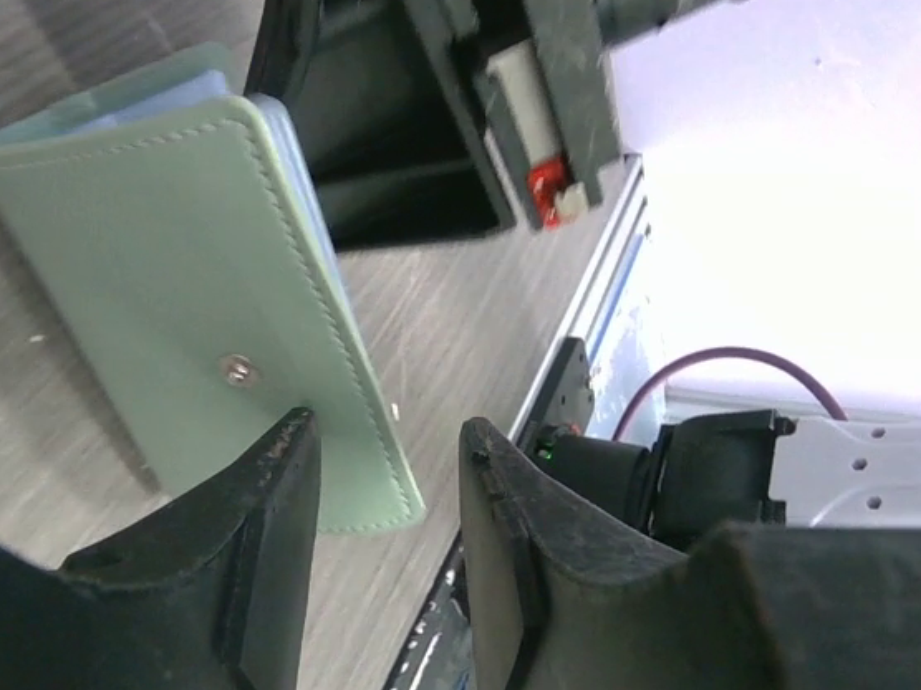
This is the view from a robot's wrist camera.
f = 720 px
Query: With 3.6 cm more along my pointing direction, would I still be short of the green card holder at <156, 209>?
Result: no
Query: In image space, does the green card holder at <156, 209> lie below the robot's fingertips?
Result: no
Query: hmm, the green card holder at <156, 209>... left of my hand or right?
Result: left
